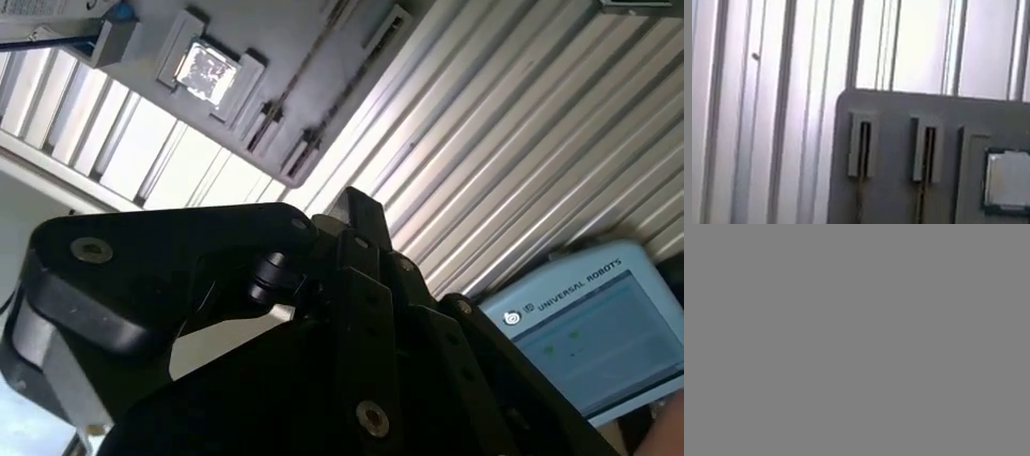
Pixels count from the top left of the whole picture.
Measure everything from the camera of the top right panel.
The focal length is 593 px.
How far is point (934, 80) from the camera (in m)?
0.351
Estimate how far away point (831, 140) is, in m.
0.352
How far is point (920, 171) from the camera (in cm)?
32.5
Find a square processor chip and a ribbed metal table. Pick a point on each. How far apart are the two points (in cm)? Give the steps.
Square processor chip: at (1014, 181), depth ≈ 33.6 cm
Ribbed metal table: at (697, 169), depth ≈ 35.4 cm
Difference in the image plane ≈ 18.4 cm
Depth difference = 35.4 - 33.6 = 1.8 cm
Straight-line distance = √(difference in the image plane² + depth difference²) = √(18.4² + 1.8²) = 18.5 cm
